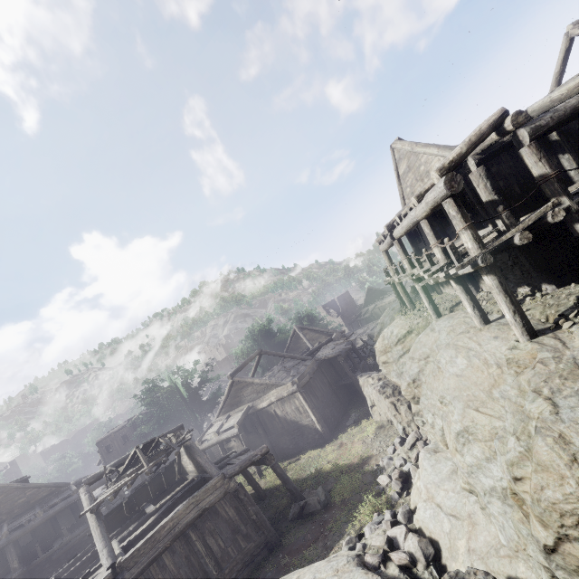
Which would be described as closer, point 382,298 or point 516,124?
point 516,124

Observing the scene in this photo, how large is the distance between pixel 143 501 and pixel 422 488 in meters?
17.4

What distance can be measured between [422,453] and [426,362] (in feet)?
12.5

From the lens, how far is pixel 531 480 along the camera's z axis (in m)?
4.79

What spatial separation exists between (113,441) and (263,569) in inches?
1156

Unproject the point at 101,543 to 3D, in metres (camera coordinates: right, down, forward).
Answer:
(-7.36, 9.95, 11.35)

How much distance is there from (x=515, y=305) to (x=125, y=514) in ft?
74.2

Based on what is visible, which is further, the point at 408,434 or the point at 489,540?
the point at 408,434

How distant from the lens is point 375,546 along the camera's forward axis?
8.84m

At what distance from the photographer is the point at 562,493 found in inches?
170

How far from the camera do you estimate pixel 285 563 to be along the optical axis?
37.3 ft

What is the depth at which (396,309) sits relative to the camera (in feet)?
75.8

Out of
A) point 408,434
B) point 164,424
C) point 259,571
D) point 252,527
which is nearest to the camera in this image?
point 259,571

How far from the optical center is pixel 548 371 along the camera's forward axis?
6.09 metres

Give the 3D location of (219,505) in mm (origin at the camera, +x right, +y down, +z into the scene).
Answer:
(-3046, 9375, 12578)

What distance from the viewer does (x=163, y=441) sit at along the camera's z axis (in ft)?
48.5

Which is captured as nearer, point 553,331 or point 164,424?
point 553,331

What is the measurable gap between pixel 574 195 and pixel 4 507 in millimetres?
37596

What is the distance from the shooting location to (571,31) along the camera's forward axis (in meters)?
13.6

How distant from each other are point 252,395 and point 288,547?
11.7 m

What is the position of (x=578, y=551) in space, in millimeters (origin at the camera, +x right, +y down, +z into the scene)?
(4099, 3714, 4105)

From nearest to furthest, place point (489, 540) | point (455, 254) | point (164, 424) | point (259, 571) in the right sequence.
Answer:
point (489, 540), point (455, 254), point (259, 571), point (164, 424)

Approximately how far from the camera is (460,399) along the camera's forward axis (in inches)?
347
